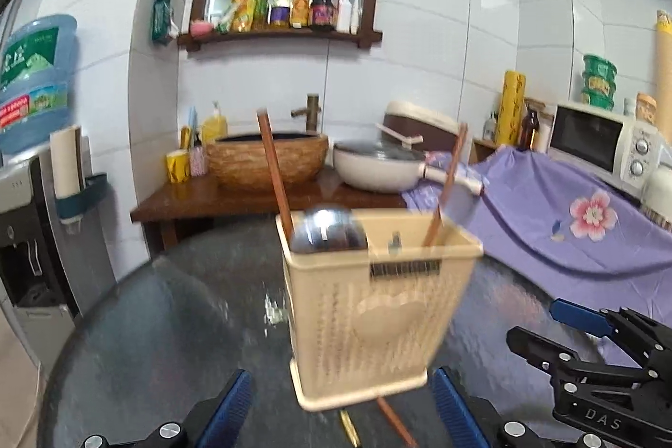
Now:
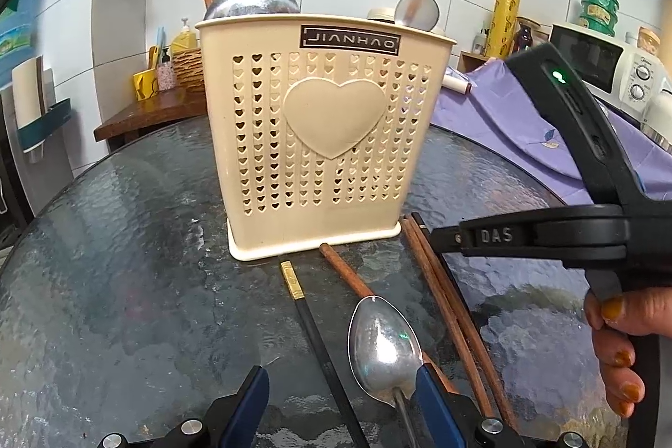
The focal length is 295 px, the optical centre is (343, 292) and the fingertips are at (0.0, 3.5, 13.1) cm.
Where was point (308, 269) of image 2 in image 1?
[360, 416]
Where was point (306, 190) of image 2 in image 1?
[361, 363]
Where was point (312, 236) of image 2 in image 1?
[362, 390]
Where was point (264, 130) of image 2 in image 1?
[336, 333]
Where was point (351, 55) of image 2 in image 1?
[404, 279]
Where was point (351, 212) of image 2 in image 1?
[392, 371]
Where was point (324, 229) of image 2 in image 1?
[371, 383]
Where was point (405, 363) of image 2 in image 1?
out of view
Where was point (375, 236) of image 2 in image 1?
[408, 385]
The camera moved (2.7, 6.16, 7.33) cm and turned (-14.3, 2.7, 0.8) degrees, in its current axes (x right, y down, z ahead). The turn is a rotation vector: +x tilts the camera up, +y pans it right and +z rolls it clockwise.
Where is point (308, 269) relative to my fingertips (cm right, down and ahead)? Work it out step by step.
Match in image 1: (360, 416)
Lens distortion: too large to triangulate
Depth by eye ~ 19.9 cm
Right of the camera = (x - centre x) * depth / focal length = (308 - 343) * 19.9 / 295 = -2.4 cm
Down from the camera = (y - centre y) * depth / focal length = (269 - 292) * 19.9 / 295 = -1.6 cm
Offset = (right, down, depth) - fingertips = (-2.4, -1.6, 19.9) - (0.0, 3.5, 13.1) = (-2.4, -5.1, 6.8) cm
Between the fingers? no
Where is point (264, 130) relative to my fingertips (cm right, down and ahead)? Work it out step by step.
Match in image 1: (336, 333)
Lens distortion: too large to triangulate
Depth by eye ~ 13.3 cm
Right of the camera ~ -4.1 cm
Down from the camera ~ -8.4 cm
Offset = (right, down, depth) - fingertips = (-4.1, -8.4, 13.3) - (0.0, 3.5, 13.1) = (-4.1, -11.9, 0.2) cm
Between the fingers? no
